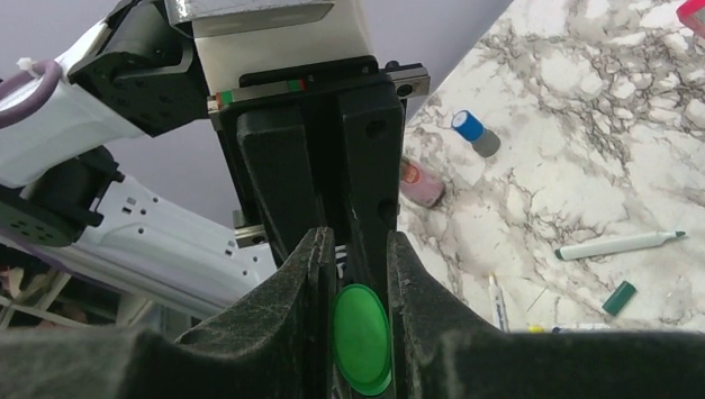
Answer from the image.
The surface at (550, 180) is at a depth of 516 mm.
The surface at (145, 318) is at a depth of 2352 mm.
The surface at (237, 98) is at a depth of 162 mm.
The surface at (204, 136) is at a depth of 760 mm.
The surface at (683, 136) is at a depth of 426 mm.
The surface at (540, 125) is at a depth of 564 mm.
